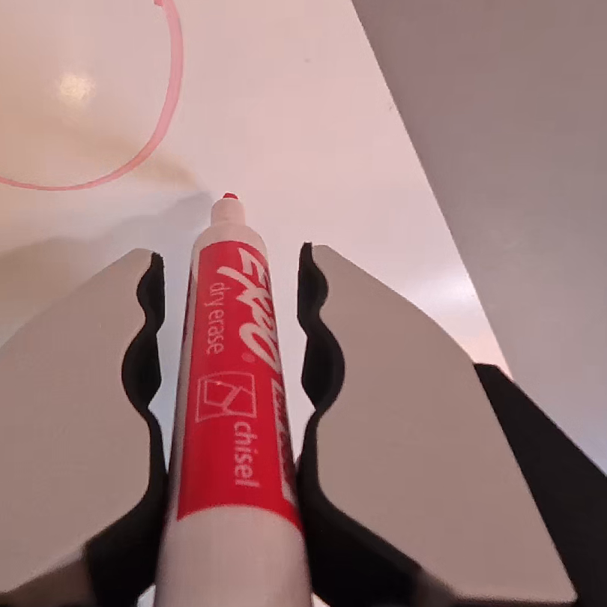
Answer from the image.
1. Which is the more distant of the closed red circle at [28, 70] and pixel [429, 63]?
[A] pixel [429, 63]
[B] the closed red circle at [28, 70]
A
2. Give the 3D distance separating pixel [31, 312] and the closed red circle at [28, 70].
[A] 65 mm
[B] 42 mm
A
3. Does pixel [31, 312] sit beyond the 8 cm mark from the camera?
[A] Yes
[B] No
A
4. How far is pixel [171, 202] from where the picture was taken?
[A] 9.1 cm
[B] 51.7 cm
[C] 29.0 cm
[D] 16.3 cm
D
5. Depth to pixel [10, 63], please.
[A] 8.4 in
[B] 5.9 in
B
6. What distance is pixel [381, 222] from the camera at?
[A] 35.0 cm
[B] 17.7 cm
B
